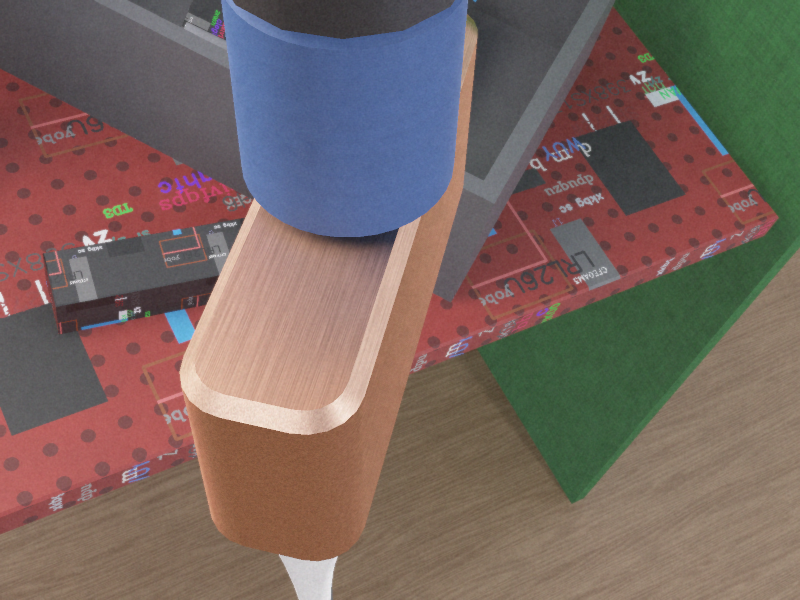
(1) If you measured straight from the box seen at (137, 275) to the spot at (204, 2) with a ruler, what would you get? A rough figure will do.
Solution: around 22 cm
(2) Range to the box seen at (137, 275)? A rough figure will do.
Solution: around 74 cm
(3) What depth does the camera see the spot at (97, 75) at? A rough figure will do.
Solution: around 80 cm
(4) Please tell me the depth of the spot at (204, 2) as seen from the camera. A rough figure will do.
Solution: around 82 cm
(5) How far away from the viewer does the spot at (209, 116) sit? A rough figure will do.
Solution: around 78 cm
